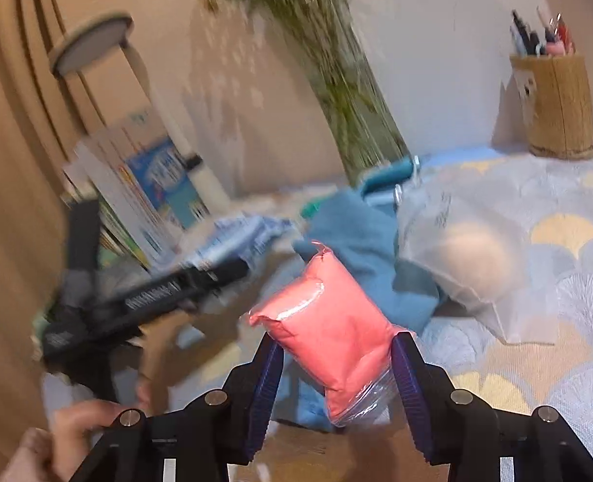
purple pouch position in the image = not in this picture
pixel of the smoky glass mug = not found
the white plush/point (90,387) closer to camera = not in frame
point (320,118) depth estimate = 427 millimetres
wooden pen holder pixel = (556,107)
